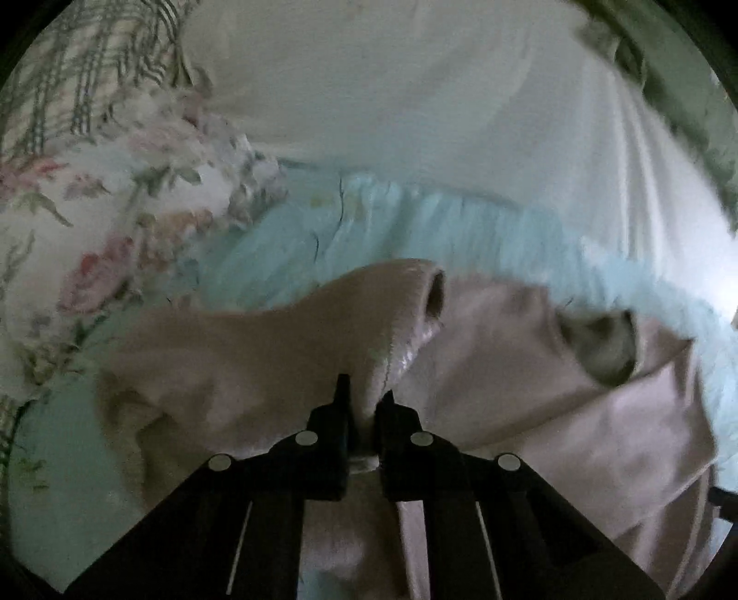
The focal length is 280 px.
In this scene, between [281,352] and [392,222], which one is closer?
[281,352]

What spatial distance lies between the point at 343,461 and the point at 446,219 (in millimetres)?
296

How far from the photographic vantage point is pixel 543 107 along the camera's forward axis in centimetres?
23.1

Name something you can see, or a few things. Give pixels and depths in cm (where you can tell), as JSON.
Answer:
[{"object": "floral pillow", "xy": [116, 194]}, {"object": "sweater", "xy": [286, 342], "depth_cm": 14.7}]

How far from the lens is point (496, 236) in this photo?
11.68 inches

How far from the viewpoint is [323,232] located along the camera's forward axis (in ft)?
0.924

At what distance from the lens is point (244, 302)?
0.229 m

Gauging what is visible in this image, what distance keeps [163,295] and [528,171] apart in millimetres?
449

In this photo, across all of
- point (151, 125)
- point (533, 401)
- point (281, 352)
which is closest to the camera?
point (281, 352)

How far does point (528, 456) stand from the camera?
0.154m

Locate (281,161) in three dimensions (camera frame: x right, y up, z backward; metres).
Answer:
(-0.117, 0.211, -0.355)

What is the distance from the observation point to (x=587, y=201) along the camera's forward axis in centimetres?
29.3

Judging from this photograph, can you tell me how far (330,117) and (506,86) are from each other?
0.225 metres

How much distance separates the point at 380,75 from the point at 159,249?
1.053 ft

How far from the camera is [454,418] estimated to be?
0.175m

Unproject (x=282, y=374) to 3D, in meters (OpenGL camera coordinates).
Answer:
(-0.041, -0.033, -0.140)

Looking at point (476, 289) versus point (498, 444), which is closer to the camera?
point (498, 444)

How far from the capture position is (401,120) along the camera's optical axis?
0.294 meters
